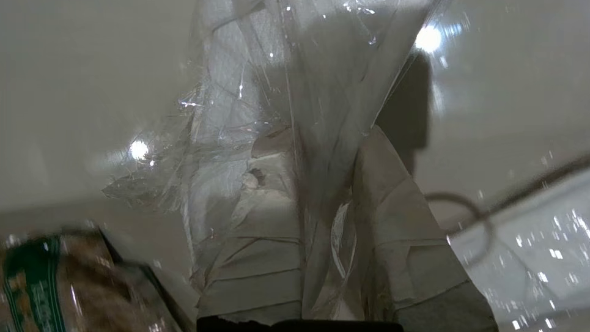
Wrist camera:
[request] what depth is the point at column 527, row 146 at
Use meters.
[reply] The depth is 0.320 meters.
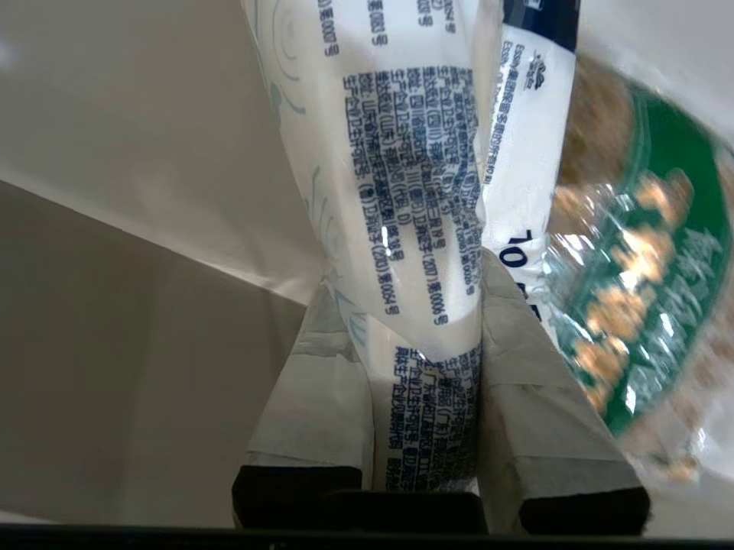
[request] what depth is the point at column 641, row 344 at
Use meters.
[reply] The depth is 0.225 meters.
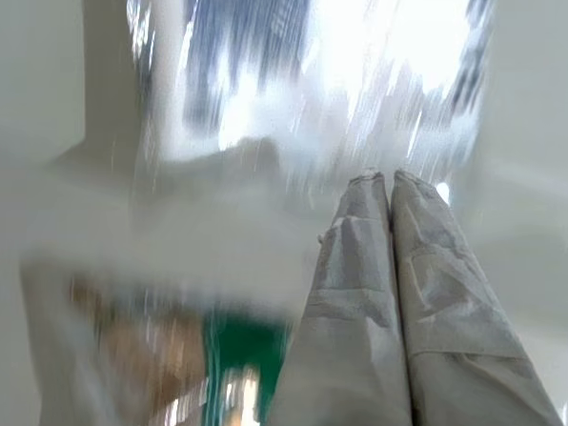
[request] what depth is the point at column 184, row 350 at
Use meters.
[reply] The depth is 0.385 meters.
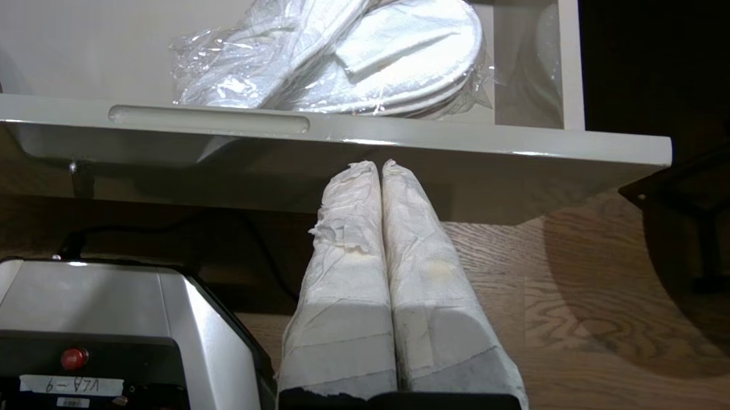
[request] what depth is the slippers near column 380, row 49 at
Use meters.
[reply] The depth is 0.451 meters.
